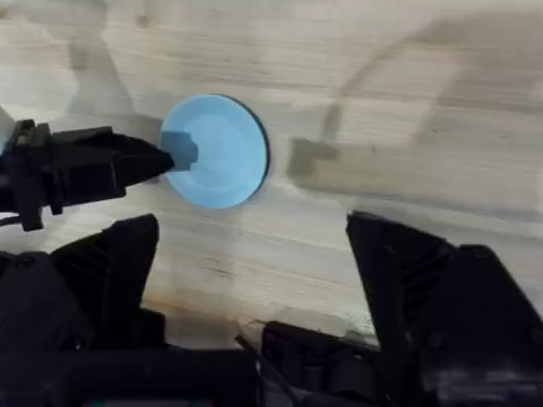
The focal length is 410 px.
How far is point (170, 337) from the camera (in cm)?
49.9
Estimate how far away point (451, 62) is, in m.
0.330
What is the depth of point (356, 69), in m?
0.354
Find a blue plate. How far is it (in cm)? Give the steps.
Position in the image: (212, 131)
Opposite edges: (214, 95), (214, 208)
Size in the image = 208 - 95 = 113 px
True size ≈ 11.3 cm
Distance from the camera = focal length · true size / size in the image = 410 · 11.3 / 113 = 41.0 cm
